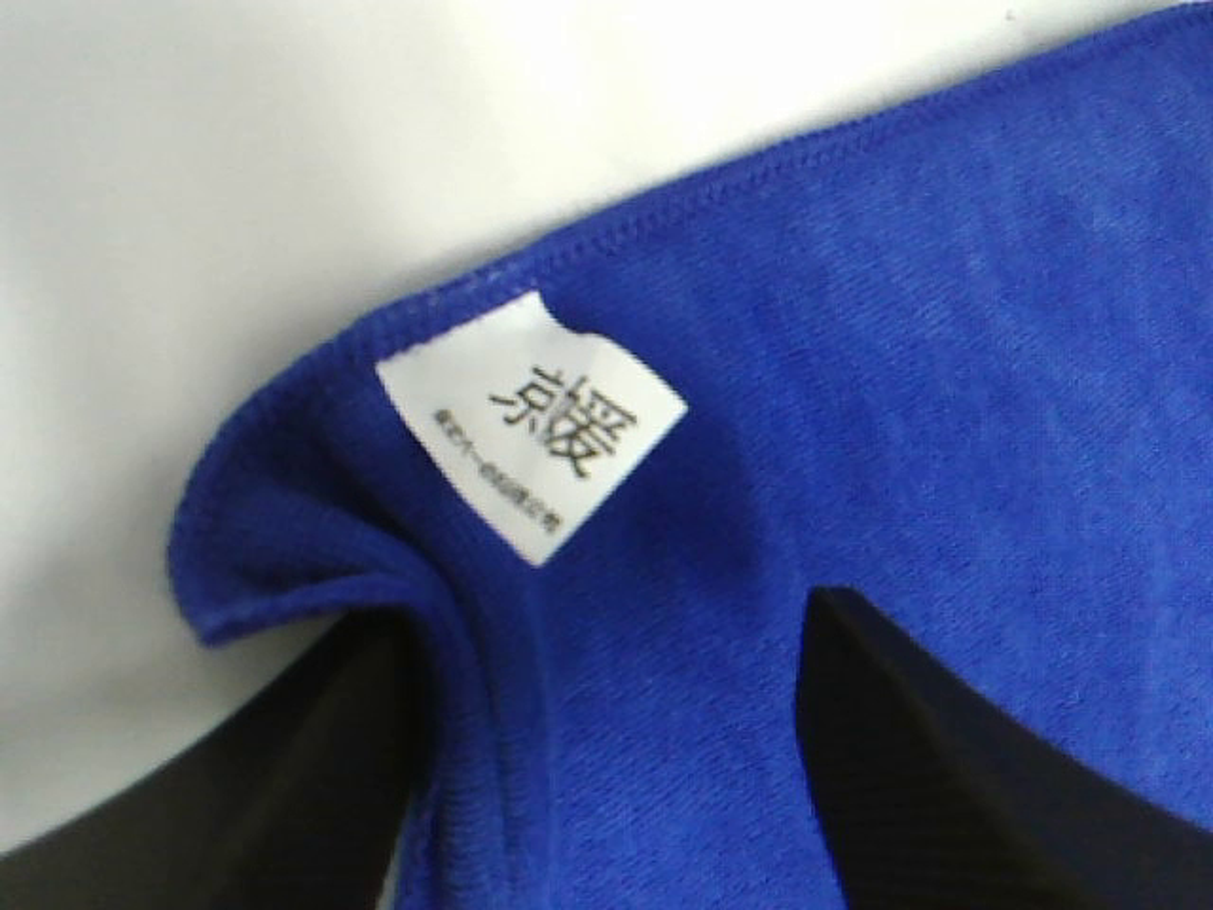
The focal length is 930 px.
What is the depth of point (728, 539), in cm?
13.6
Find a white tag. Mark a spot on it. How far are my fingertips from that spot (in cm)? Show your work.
Where the fingertips would meet: pixel (602, 659), depth ≈ 12.1 cm
White tag: pixel (533, 427), depth ≈ 11.8 cm
Ahead = object depth - fingertip depth = 11.8 - 12.1 = -0.3 cm
Right of the fingertips ≈ -0.9 cm
Down from the fingertips ≈ -3.0 cm
Distance = √(ahead² + right² + down²) = √((-0.3)² + (-0.9)² + (-3.0)²) = 3.1 cm
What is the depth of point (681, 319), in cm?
13.0
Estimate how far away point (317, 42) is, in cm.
11.5
